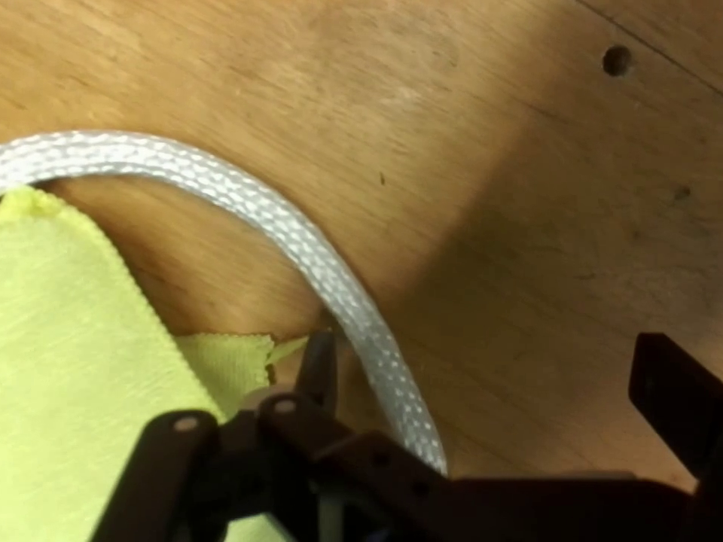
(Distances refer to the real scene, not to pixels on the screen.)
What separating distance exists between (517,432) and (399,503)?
0.127m

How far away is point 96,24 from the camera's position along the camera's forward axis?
6.80 inches

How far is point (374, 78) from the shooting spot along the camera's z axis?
0.176 m

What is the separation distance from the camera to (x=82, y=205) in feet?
0.594

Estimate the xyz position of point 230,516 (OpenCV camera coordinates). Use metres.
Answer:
(-0.027, 0.051, 0.115)

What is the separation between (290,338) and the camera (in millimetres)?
189

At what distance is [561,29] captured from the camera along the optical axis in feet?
0.569

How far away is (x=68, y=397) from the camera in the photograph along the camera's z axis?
16.0 cm

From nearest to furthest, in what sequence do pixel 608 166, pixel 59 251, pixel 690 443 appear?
pixel 690 443
pixel 59 251
pixel 608 166

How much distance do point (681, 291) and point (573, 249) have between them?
4.2 centimetres

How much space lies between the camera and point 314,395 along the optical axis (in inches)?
4.95

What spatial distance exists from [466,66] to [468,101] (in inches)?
0.42

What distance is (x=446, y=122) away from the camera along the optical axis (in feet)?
0.583

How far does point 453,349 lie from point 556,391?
4.0cm

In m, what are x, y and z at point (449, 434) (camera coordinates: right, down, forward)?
(0.031, 0.058, 0.195)

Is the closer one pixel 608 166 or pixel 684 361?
pixel 684 361

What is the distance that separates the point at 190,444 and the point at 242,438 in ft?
0.044

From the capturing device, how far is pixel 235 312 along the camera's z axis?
0.187 m

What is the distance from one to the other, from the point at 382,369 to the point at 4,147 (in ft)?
0.425

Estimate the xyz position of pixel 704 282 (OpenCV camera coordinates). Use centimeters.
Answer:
(11.9, 0.4, 18.7)

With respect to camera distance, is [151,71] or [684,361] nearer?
[684,361]

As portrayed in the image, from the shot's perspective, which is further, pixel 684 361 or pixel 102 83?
pixel 102 83

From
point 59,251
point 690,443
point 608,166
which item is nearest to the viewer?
point 690,443
